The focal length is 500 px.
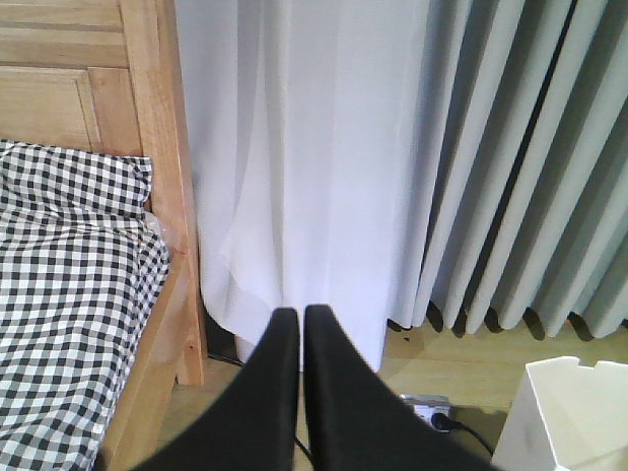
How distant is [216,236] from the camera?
1005 mm

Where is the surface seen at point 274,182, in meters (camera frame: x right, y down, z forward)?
(-0.074, -0.100, 0.933)

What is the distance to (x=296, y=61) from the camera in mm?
811

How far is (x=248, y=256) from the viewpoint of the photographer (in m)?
1.015

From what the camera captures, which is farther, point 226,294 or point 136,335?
point 226,294

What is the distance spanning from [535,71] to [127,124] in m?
0.741

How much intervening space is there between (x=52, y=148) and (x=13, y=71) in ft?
0.420

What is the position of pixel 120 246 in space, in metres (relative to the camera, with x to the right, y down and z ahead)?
(-0.282, 0.016, 0.728)

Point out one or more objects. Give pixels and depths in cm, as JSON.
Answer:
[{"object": "bin", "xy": [575, 420], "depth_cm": 77.7}]

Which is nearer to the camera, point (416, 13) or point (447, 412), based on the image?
point (416, 13)

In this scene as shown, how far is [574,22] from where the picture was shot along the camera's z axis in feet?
2.897

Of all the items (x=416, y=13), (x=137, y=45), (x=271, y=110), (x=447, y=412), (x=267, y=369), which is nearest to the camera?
(x=267, y=369)

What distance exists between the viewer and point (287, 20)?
769mm

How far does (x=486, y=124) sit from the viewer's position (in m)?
1.073

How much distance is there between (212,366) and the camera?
1.244m

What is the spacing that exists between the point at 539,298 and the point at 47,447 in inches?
48.55

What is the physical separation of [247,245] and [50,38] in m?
0.492

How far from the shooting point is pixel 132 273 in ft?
2.330
